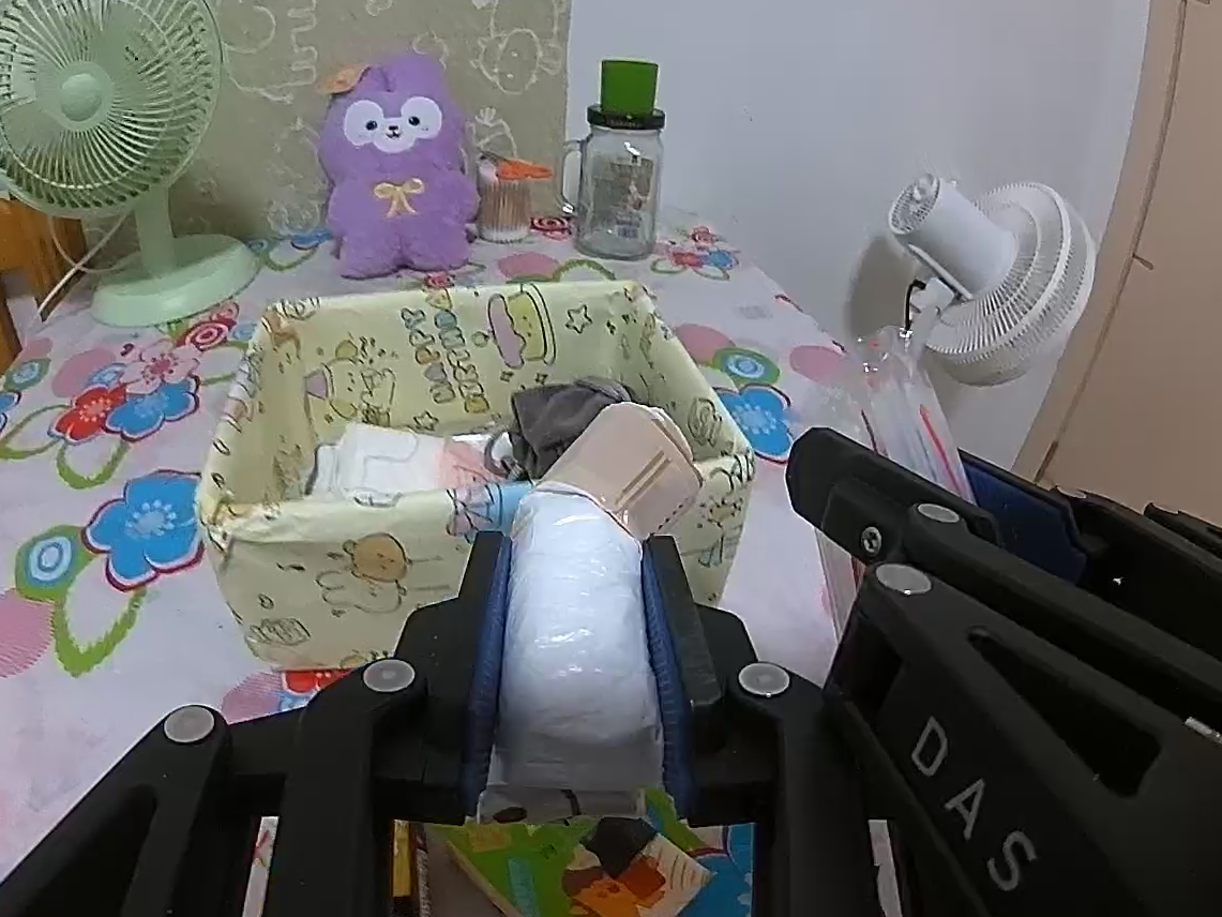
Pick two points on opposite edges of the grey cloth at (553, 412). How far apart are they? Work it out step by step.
Real size ≈ 5.0 cm
Endpoints: (512, 449), (594, 377)
Size in pixels = sqrt((594 - 512)^2 + (449 - 377)^2) = 109 px
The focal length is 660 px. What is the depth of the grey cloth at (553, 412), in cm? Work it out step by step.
Depth = focal length * real size / size in pixels = 660 * 5.0 / 109 = 30.3 cm
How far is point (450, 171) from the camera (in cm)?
57.1
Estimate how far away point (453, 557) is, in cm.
20.9
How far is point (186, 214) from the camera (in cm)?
61.4
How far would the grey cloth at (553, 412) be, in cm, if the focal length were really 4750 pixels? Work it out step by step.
Depth = focal length * real size / size in pixels = 4750 * 5.0 / 109 = 217.9 cm
